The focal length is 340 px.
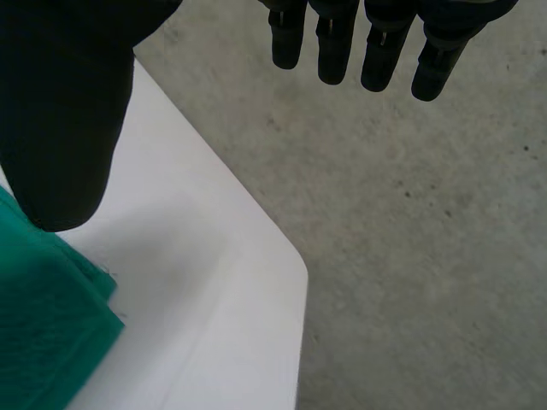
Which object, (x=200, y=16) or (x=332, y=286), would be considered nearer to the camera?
(x=200, y=16)

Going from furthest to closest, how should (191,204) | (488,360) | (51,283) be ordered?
1. (488,360)
2. (191,204)
3. (51,283)

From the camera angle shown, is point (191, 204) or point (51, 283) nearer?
point (51, 283)

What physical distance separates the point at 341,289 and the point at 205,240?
0.341 meters

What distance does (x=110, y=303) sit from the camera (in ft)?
0.758

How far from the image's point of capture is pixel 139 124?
422 mm

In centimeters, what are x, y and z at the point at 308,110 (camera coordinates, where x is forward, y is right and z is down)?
(53.3, 6.1, -14.5)

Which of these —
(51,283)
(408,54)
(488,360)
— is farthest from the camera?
(488,360)

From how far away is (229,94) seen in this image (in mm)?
545

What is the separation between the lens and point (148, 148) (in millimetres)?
403

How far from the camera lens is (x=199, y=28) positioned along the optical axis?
20.49 inches

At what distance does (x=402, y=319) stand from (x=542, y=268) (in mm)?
241

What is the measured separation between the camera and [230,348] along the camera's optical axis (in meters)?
0.299

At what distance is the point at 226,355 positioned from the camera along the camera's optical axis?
29.1 centimetres

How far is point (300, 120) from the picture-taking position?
1.771ft

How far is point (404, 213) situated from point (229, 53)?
384 millimetres

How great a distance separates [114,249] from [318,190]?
373 mm

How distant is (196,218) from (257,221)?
0.164 m

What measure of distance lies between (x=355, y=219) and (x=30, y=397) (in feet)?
1.615

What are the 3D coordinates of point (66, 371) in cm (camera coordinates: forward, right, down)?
(18.4, -11.3, 9.4)

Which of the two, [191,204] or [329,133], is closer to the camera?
[191,204]

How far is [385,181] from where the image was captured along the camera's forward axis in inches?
21.59

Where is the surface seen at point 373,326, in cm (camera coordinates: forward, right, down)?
(63.7, 19.5, 23.7)
